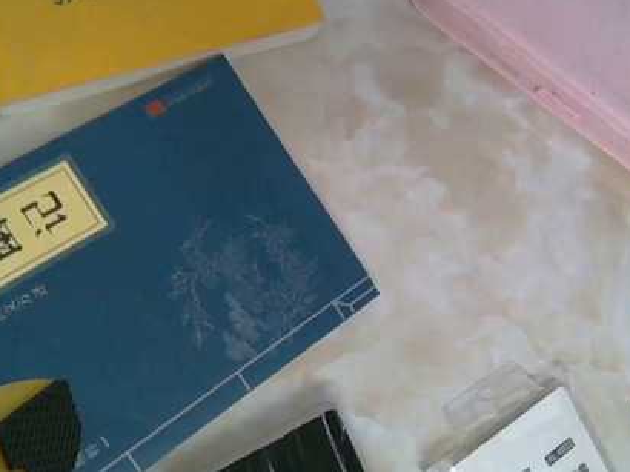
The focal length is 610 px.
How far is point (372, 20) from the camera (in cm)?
30.6
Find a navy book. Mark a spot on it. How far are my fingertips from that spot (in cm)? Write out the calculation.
Where the fingertips would meet: at (374, 416), depth ~ 9.4 cm
Navy book: at (152, 260), depth ~ 24.0 cm
Ahead = object depth - fingertip depth = 24.0 - 9.4 = 14.6 cm
Right of the fingertips ~ -8.7 cm
Down from the fingertips ~ -0.9 cm
Straight-line distance = sqrt(ahead**2 + right**2 + down**2) = sqrt(14.6**2 + (-8.7)**2 + (-0.9)**2) = 17.0 cm
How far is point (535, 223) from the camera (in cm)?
31.5
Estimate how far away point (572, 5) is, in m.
0.314
